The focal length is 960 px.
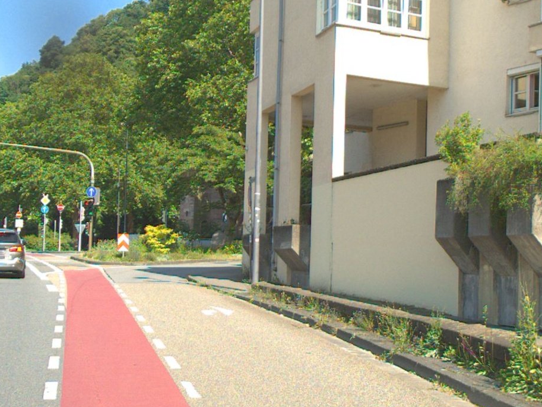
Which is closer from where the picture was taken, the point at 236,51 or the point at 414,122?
the point at 414,122

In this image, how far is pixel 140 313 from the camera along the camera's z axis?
61.0 ft

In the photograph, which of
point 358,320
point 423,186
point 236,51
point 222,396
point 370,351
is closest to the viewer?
point 222,396

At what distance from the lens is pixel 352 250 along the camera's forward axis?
23065 mm

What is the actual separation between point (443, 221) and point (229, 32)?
49044 mm

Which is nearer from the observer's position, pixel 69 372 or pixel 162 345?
pixel 69 372

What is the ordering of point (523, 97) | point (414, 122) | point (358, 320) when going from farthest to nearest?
point (414, 122)
point (523, 97)
point (358, 320)

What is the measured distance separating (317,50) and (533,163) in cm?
1230

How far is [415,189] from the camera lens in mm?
19884

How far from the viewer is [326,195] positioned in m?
24.9

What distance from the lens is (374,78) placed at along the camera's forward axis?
25.2 meters

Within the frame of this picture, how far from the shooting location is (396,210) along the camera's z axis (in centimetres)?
2064

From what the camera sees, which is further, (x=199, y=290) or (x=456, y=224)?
(x=199, y=290)

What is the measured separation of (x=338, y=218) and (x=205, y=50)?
39650 mm

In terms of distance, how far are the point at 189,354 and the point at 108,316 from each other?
5.87 metres

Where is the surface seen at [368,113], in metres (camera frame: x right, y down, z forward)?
(3.21, -2.82, 31.95)

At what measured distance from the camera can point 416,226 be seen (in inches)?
775

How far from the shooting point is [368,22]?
2533 cm

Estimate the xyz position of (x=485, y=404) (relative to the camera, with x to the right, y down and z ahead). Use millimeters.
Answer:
(2006, 1793, 8997)

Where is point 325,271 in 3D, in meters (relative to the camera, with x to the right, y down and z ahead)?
(1.40, 1.67, 24.81)

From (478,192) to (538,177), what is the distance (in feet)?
4.05

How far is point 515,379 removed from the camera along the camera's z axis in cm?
910

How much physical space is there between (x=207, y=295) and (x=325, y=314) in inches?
292
